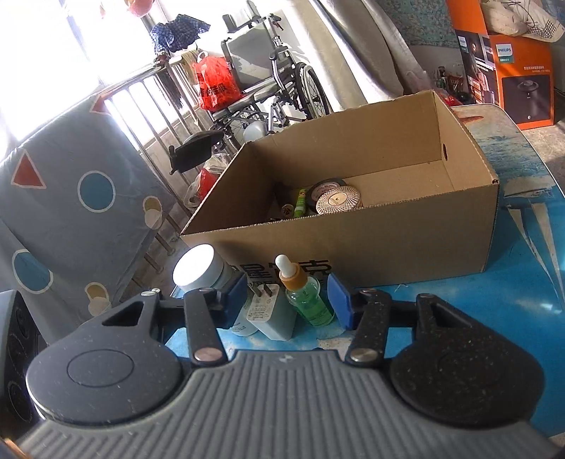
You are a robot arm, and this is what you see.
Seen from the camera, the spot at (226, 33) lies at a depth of 161.6 cm.
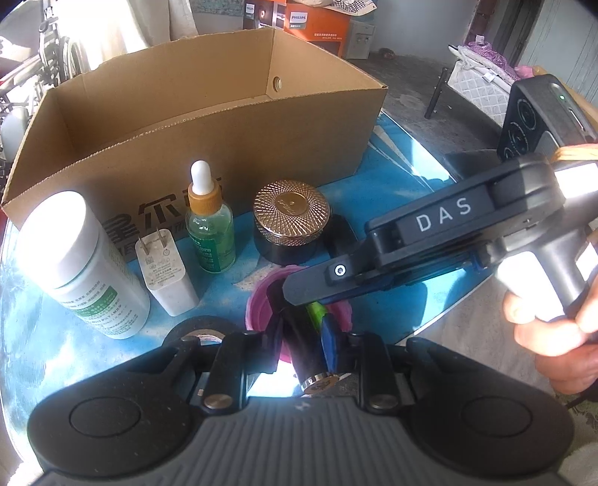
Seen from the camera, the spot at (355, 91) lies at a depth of 19.5 cm.
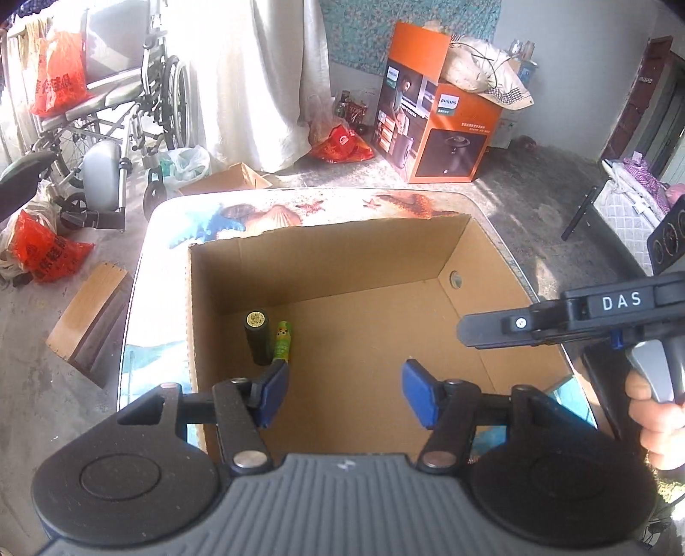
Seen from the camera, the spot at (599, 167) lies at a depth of 247.3 cm.
